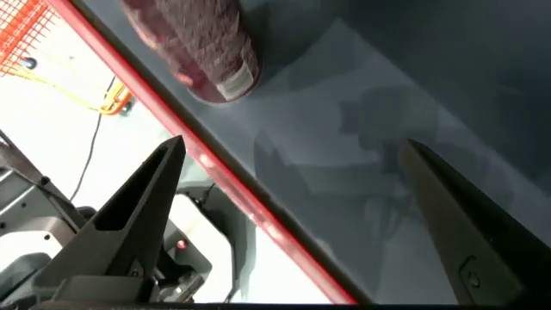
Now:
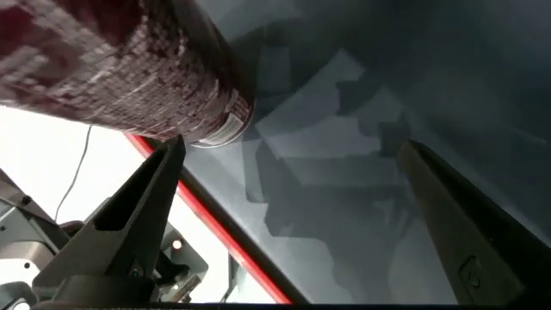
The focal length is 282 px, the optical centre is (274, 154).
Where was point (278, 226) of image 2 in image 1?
[286, 174]
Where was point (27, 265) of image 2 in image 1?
[47, 237]
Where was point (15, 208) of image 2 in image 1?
[35, 187]
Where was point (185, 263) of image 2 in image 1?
[189, 263]
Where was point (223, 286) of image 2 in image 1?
[226, 286]
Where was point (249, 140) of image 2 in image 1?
[259, 100]
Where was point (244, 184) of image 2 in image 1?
[255, 138]
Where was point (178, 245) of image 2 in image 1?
[182, 246]
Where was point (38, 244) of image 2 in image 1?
[58, 220]
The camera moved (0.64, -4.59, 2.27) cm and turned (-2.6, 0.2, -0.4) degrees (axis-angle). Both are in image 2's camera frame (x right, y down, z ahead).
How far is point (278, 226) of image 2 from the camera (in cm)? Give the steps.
Match in image 1: (286, 174)
Lens distortion: small
With the camera's turn undone = (286, 174) rotated by (2.6, -0.2, 0.4) degrees = (285, 161)
Disparity in y = 161 - 226 = -65 px
Pixels from centre = 161 - 154 = 7 px
Depth = (focal length * move down - pixels from centre * move ahead) / disparity = (282 * (-4.59) - 7 * 2.27) / (-65) = (-1294.38 - 15.89) / (-65) = -1310.27 / (-65) = 20.2 cm
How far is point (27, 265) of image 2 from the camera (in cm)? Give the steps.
Match in image 1: (47, 237)
Lens distortion: small
With the camera's turn undone = (47, 237) rotated by (2.6, -0.2, 0.4) degrees = (48, 222)
Disparity in y = 222 - 265 = -43 px
Pixels from centre = 222 - 154 = 68 px
Depth = (focal length * move down - pixels from centre * move ahead) / disparity = (282 * (-4.59) - 68 * 2.27) / (-43) = (-1294.38 - 154.36) / (-43) = -1448.74 / (-43) = 33.7 cm
